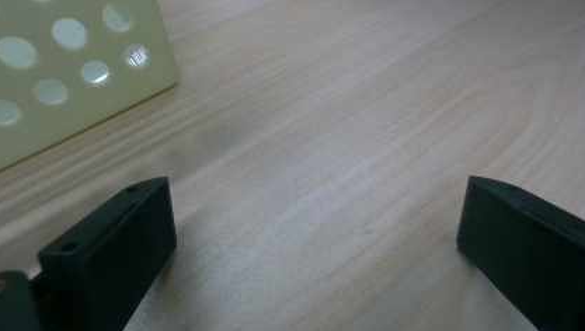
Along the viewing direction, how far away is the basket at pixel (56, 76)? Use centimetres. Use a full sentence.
The camera is separated from the basket at pixel (56, 76) by 10 cm.
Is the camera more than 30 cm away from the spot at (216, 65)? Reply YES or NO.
NO
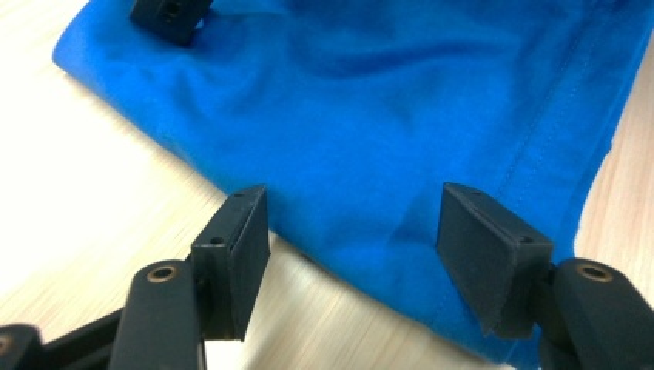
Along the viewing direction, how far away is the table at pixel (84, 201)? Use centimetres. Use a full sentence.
The camera is separated from the table at pixel (84, 201) by 12 cm.
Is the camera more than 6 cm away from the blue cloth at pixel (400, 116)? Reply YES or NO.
YES
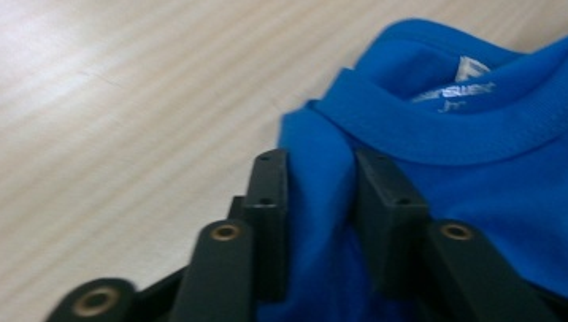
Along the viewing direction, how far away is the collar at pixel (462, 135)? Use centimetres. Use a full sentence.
The camera is separated from the collar at pixel (462, 135) by 10 cm.
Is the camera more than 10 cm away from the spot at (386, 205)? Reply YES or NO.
NO
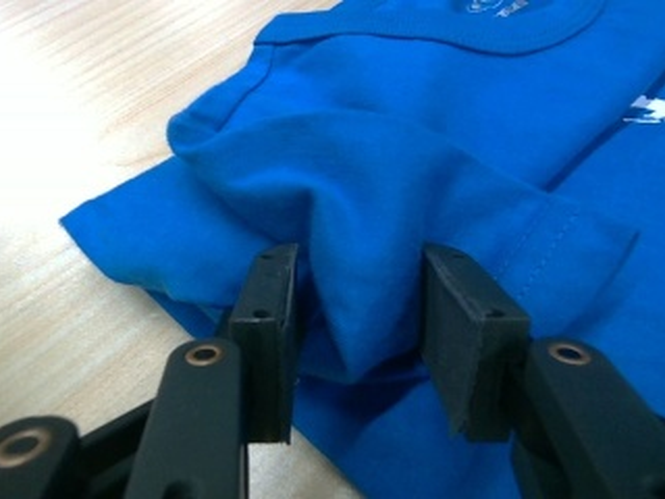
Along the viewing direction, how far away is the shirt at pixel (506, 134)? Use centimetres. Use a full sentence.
The camera is separated from the shirt at pixel (506, 134) by 13 cm.
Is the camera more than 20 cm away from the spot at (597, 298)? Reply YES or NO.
NO
